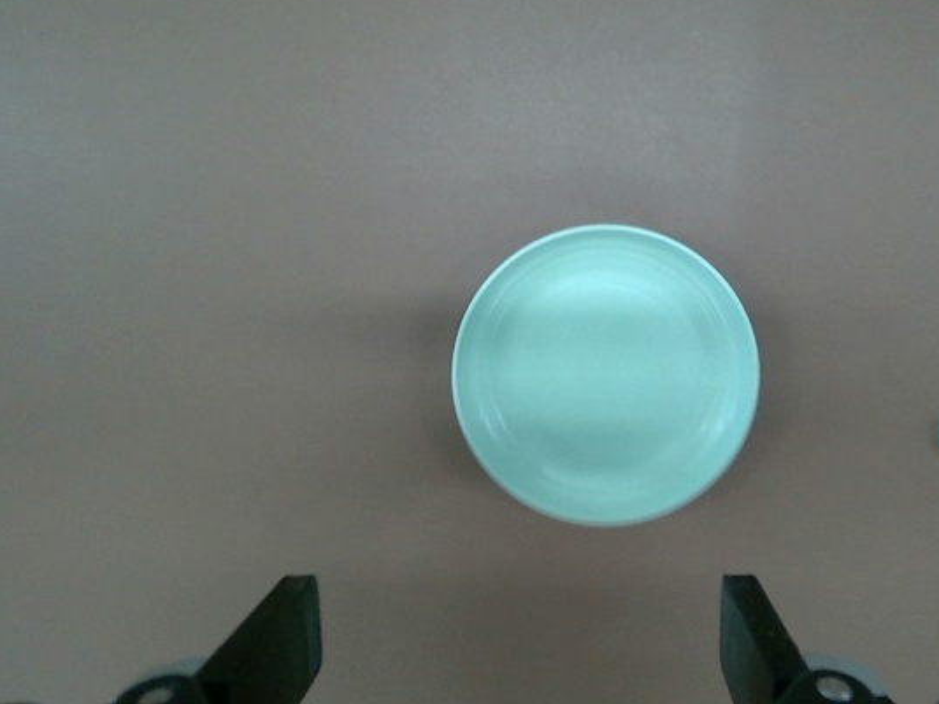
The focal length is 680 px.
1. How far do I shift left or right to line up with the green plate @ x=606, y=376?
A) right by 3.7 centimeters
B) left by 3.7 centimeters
A)
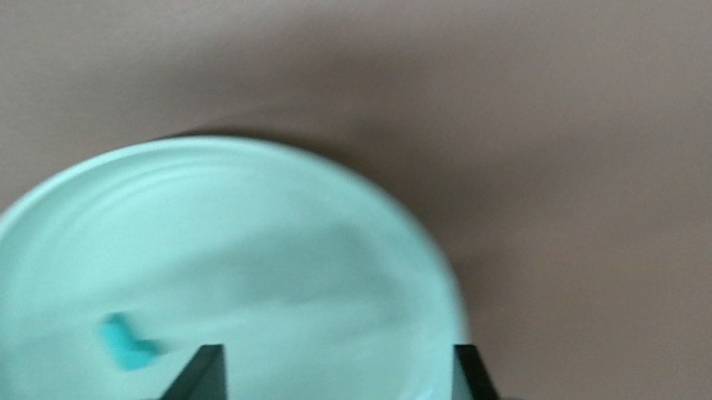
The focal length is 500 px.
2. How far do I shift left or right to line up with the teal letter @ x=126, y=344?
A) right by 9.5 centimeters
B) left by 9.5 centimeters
B)
